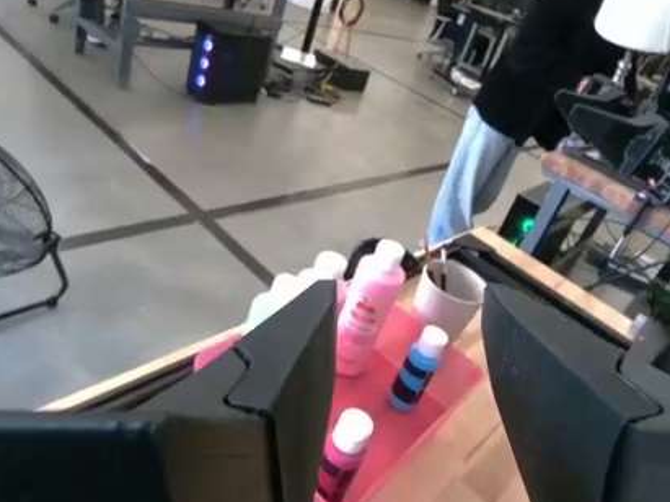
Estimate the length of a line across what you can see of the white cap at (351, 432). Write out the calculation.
Actual span ≈ 3.3 cm
Edge pixels: (342, 452), (362, 411)
Span in the image = √((362 − 342)² + (452 − 411)²) = 46 px
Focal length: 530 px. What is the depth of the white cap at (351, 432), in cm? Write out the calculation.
Distance = focal length × actual span ÷ span in the image = 530 × 3.3 ÷ 46 = 38.0 cm
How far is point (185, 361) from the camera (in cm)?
51.5
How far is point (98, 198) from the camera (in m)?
2.249
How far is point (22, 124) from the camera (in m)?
2.566
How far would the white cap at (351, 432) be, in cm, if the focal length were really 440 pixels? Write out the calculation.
Distance = focal length × actual span ÷ span in the image = 440 × 3.3 ÷ 46 = 31.6 cm
